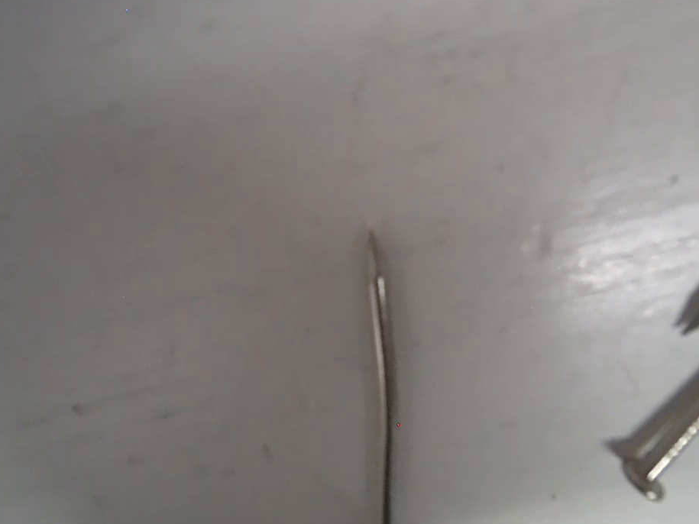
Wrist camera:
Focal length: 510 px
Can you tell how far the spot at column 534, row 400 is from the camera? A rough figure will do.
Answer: ~7 centimetres
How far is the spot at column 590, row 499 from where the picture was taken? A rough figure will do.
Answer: ~8 centimetres
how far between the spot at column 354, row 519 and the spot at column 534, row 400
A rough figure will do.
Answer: ~4 centimetres
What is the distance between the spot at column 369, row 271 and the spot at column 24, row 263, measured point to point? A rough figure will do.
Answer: ~4 centimetres
